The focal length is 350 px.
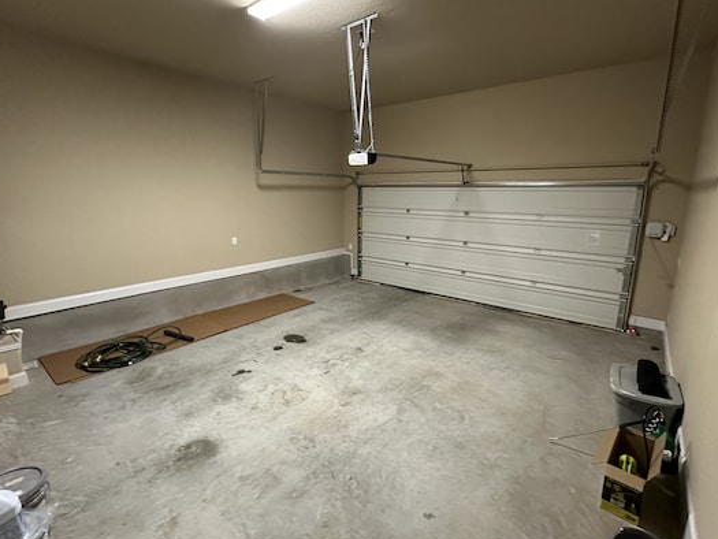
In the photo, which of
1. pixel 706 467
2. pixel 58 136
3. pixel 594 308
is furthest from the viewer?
pixel 594 308

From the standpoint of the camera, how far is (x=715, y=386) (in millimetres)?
1498

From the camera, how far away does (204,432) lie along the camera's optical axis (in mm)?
2408

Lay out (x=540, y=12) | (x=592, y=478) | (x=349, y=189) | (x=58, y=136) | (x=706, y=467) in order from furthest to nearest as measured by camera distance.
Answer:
1. (x=349, y=189)
2. (x=58, y=136)
3. (x=540, y=12)
4. (x=592, y=478)
5. (x=706, y=467)

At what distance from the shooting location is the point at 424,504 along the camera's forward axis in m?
1.83

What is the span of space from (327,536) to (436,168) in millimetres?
4977

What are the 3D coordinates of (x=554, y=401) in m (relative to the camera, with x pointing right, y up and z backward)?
(1.56, -1.04, -2.71)

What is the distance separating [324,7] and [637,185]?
381 cm

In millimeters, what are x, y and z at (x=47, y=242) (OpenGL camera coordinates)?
(-3062, 270, -3543)

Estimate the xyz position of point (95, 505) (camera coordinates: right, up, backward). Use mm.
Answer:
(-1347, -1206, -1867)

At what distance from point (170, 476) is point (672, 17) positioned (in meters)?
4.85

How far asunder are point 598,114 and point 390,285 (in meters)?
3.92

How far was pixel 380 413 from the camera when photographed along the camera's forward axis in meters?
2.59

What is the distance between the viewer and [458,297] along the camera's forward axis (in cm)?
555

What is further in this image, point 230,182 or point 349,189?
point 349,189

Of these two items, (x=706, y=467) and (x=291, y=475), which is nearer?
(x=706, y=467)

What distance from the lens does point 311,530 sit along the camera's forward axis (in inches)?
67.1

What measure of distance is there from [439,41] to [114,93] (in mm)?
3452

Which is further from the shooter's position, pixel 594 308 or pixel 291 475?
pixel 594 308

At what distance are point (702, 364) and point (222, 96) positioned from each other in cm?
546

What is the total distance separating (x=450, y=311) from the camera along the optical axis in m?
4.97

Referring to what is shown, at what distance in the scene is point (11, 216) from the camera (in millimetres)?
3332

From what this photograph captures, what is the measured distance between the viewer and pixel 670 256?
3736mm
